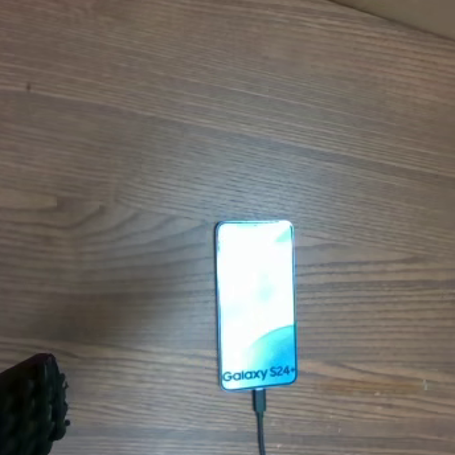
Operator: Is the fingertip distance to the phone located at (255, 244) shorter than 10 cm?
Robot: No
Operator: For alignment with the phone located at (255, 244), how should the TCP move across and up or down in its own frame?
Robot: Left 1.3 cm; down 12.3 cm
